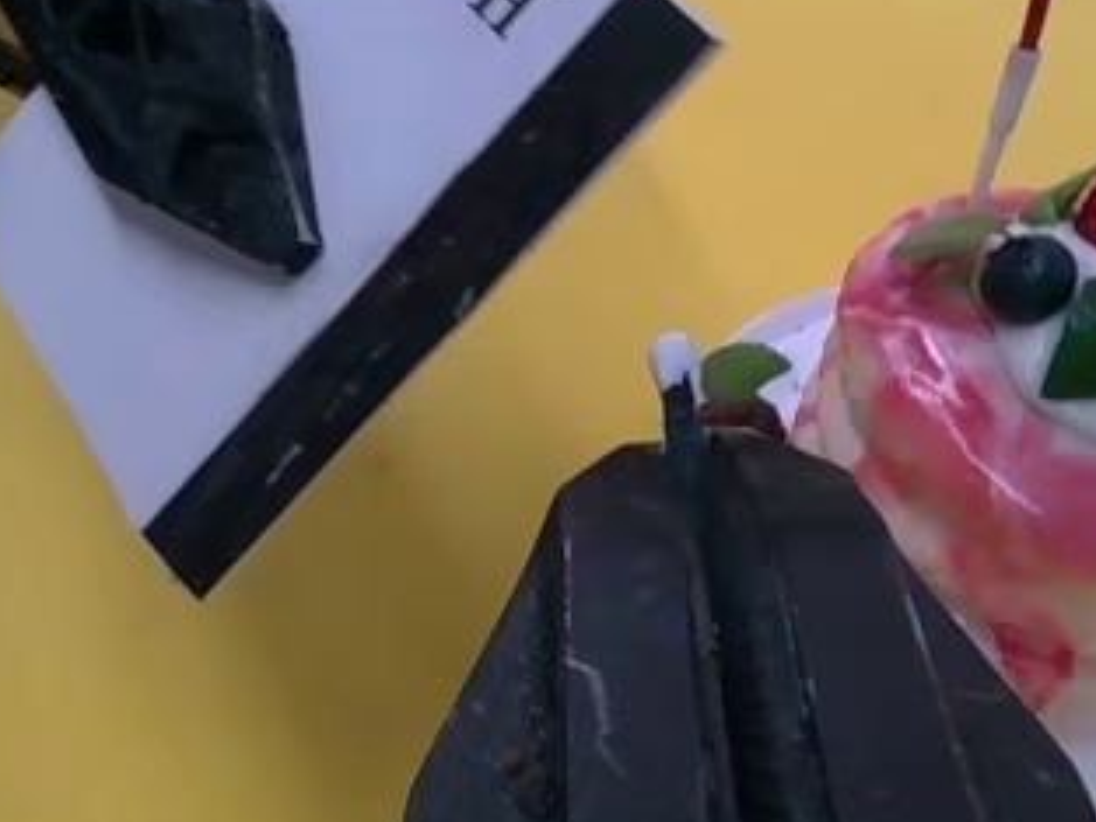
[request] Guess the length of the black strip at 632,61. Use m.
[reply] 0.075 m
